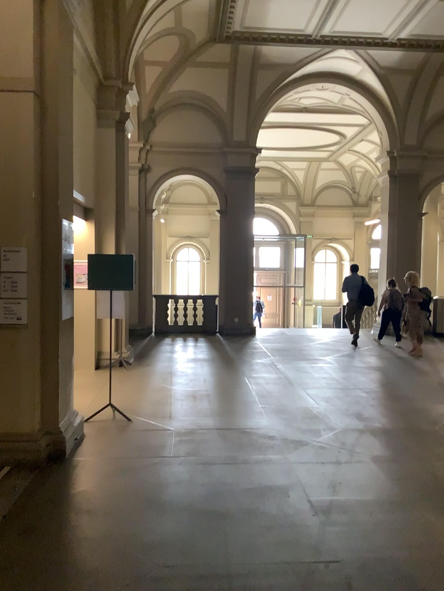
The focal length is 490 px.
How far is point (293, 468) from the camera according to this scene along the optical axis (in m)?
4.06

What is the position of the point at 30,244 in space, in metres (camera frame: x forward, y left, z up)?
(4.14, 1.61, 0.37)

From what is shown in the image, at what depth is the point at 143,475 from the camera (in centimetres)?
387

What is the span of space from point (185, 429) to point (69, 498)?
1.62m

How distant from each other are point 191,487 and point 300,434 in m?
1.51

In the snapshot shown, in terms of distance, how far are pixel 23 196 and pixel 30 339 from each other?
3.96 ft

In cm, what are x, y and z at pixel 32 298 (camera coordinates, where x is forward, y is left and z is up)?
(418, 161, -7)

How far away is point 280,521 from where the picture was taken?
321 cm

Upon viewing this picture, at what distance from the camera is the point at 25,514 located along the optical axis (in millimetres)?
3225

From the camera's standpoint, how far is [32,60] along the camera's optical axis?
4.09m

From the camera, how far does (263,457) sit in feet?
14.1

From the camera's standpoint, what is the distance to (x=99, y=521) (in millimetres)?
3166

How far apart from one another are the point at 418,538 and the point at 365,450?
4.59 ft

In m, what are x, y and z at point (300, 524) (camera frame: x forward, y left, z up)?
(3.19, -0.52, -1.53)

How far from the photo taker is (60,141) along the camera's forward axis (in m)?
4.30

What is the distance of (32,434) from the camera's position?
425cm
